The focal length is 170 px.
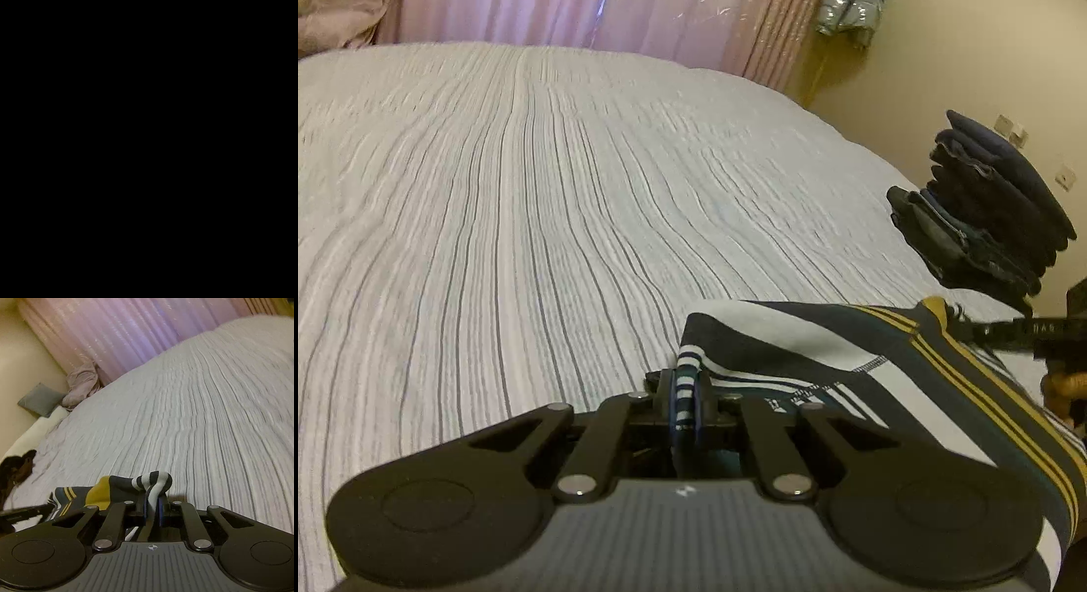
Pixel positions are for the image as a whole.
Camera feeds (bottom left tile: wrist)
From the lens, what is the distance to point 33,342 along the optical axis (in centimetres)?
164.6

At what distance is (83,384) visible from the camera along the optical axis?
191.6 cm

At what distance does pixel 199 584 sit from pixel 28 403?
1.980 meters

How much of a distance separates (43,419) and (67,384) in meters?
0.896

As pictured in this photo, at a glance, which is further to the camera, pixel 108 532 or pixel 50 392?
pixel 50 392

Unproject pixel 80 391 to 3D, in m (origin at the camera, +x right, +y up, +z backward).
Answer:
(-0.784, 0.628, -1.810)

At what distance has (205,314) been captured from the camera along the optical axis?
3.884ft

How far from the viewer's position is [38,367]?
1717mm

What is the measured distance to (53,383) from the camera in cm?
191.0

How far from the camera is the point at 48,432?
4.675 ft

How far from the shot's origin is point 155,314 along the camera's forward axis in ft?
4.277

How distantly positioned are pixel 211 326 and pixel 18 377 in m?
2.146

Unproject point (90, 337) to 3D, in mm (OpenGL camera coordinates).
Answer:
(-672, 1282, -1636)

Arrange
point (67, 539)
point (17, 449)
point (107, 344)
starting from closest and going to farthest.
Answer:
1. point (67, 539)
2. point (17, 449)
3. point (107, 344)

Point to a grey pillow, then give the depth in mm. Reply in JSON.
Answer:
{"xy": [40, 400], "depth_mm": 1564}

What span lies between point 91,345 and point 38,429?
1.168 metres

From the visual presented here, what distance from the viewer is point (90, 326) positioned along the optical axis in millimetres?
1525

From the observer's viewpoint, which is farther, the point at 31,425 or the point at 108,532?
the point at 31,425

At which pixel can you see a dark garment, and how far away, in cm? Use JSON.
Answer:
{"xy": [11, 470], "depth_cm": 68.4}
